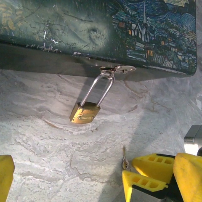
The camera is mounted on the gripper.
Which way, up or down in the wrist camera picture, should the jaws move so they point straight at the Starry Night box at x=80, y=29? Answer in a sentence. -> To face the Starry Night box at x=80, y=29 head-on, the arm should shift in its camera frame up.
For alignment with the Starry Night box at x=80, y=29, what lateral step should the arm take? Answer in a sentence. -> Centering the tool tip on the Starry Night box at x=80, y=29 calls for a sideways translation of 0.3 inches to the left.
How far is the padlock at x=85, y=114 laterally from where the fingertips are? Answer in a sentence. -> Seen from the wrist camera, the padlock at x=85, y=114 is offset from the fingertips by 0.3 inches to the left.
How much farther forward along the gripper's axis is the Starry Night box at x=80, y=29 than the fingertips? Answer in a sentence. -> The fingertips would come level with the Starry Night box at x=80, y=29 after a forward move of 2.1 inches.
